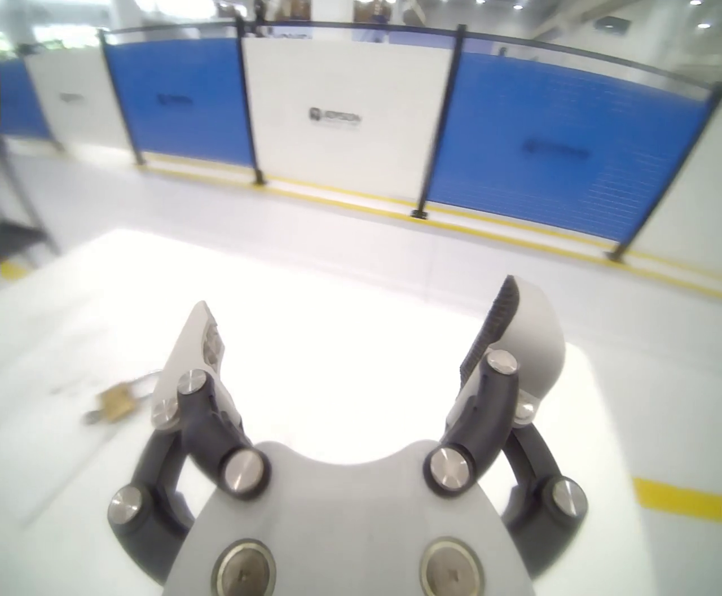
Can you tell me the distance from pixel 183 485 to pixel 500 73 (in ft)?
7.115

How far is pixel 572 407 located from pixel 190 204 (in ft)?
8.132

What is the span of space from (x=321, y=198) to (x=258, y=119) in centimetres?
79.9

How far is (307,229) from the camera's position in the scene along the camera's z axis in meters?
1.881

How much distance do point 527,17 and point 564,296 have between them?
5.345 feet

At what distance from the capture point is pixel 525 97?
1.542 m

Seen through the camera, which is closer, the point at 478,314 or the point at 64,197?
the point at 478,314

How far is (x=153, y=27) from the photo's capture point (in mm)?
1921

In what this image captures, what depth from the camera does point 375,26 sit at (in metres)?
1.571

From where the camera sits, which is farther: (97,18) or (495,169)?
(97,18)

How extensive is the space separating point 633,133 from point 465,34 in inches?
45.40

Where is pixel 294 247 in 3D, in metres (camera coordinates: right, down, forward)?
(-0.390, -0.236, 1.727)

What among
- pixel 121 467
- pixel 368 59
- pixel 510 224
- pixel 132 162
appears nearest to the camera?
pixel 121 467

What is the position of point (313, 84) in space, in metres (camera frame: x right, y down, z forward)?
(-0.290, -1.400, 1.859)

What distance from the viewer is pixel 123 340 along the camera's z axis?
0.388 metres

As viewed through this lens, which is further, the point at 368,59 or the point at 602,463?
the point at 368,59

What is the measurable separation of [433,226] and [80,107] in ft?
11.792

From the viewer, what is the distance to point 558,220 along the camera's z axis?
1879mm

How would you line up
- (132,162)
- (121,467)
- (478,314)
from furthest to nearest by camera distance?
1. (132,162)
2. (478,314)
3. (121,467)

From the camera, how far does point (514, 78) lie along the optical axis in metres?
1.508

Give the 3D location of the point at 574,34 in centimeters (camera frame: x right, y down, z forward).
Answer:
(126.1, -143.4, 139.4)

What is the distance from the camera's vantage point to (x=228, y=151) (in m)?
2.387

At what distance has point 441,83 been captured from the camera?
1.636m
